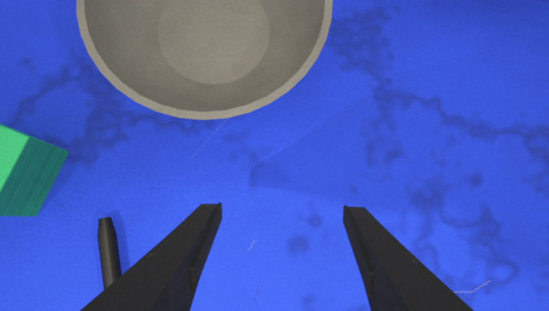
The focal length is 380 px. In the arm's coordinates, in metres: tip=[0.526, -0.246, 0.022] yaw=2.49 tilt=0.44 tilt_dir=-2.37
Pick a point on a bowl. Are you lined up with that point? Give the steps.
Bowl: at (204, 50)
Going straight down, the gripper lands at: (277, 213)
Gap right in the image ≈ -0.034 m
Gap up in the image ≈ 0.071 m
Image right, in the arm's axes = (cos(yaw), sin(yaw)) = (cos(2.49), sin(2.49)) = (-0.795, 0.606)
Image up, in the arm's axes = (-sin(yaw), cos(yaw)) = (-0.606, -0.795)
Move = gap right · image right + gap up · image up = -0.034 · (-0.795, 0.606) + 0.071 · (-0.606, -0.795) = (-0.016, -0.077) m
New position = tip + move = (0.526, -0.246) + (-0.016, -0.077) = (0.510, -0.323) m
Length of the move = √((-0.016)² + (-0.077)²) = 0.079 m
Lined up (within 0.02 m)? 0.079 ≥ 0.02, so no
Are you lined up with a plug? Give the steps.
Plug: at (108, 251)
Going straight down, the gripper lands at: (277, 213)
Gap right in the image ≈ -0.066 m
Gap up in the image ≈ -0.017 m
Image right, in the arm's axes = (cos(yaw), sin(yaw)) = (cos(2.49), sin(2.49)) = (-0.795, 0.606)
Image up, in the arm's axes = (-sin(yaw), cos(yaw)) = (-0.606, -0.795)
Move = gap right · image right + gap up · image up = -0.066 · (-0.795, 0.606) + (-0.017) · (-0.606, -0.795) = (0.063, -0.026) m
New position = tip + move = (0.526, -0.246) + (0.063, -0.026) = (0.589, -0.272) m
Length of the move = √(0.063² + (-0.026)²) = 0.068 m
Lined up (within 0.02 m)? 0.068 ≥ 0.02, so no
